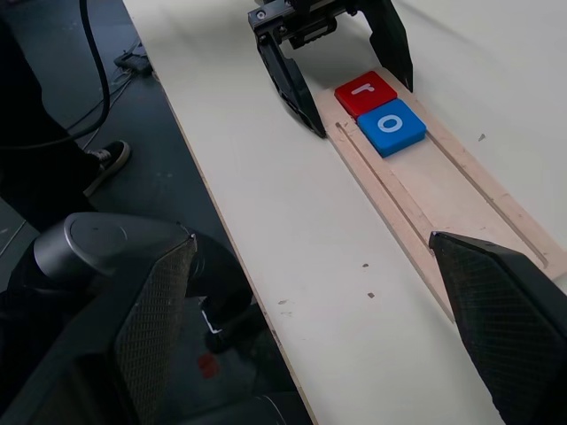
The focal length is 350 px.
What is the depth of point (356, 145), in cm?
22.0
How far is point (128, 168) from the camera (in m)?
1.198
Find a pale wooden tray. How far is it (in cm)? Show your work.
Position in the image: (428, 188)
Endpoints: (386, 221), (476, 160)
Apparent size = √((476 − 386)² + (221 − 160)²) = 109 px
Actual size ≈ 6.3 cm
Depth = focal length × actual size ÷ apparent size = 350 × 6.3 ÷ 109 = 20.2 cm
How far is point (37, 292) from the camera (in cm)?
30.7
